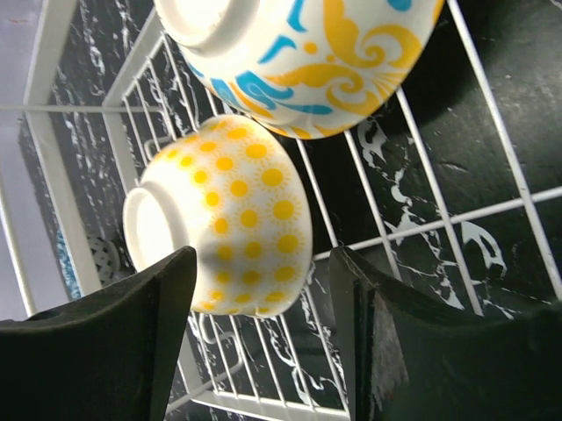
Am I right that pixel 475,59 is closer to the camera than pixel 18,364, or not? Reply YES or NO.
NO.
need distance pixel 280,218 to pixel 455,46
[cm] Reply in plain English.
It's about 10.8 centimeters.
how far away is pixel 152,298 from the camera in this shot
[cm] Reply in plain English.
Close to 9.8 centimeters.
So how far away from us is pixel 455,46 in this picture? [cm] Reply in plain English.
Roughly 14.9 centimeters.
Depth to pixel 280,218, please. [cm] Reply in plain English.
I'd say 15.9 centimeters.
